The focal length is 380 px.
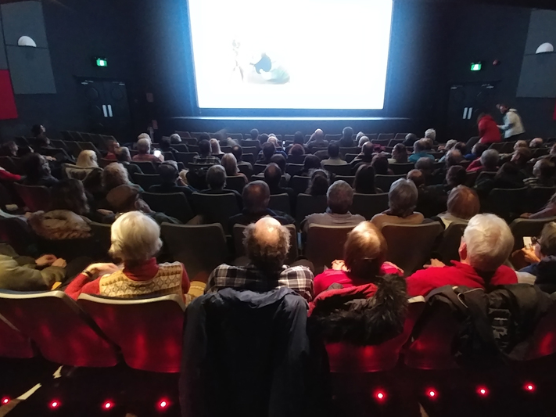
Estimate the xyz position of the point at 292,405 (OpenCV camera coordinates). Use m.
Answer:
(0.06, 0.85, 1.65)

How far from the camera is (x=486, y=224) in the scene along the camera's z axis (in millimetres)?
1987

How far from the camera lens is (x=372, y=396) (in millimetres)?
2348

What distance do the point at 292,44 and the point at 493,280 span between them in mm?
9545

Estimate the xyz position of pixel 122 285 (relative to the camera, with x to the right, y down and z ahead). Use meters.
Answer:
(-0.81, 0.40, 2.04)

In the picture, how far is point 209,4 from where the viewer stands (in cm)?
1030

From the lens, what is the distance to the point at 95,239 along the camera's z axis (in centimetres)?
306

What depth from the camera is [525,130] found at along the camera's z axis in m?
10.3

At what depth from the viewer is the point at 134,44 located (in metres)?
12.2

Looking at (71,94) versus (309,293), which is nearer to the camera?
(309,293)

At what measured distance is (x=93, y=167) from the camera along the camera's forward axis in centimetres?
529

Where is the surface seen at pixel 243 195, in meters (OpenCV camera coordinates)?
(-0.29, -0.11, 3.33)

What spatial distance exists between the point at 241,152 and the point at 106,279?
16.4 ft

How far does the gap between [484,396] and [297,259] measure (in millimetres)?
1663

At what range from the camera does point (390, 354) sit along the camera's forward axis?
2079 mm

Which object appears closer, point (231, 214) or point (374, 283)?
point (374, 283)

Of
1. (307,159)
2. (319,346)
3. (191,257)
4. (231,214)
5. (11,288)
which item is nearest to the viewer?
(319,346)

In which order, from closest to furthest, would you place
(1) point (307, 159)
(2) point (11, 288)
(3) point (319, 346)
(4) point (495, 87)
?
1. (3) point (319, 346)
2. (2) point (11, 288)
3. (1) point (307, 159)
4. (4) point (495, 87)

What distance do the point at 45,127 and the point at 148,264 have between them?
10.6 meters

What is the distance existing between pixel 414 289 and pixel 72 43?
1239 cm

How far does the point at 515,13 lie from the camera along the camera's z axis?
10.2 m

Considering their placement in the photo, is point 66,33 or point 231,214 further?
point 66,33

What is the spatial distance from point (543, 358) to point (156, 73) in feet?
40.5
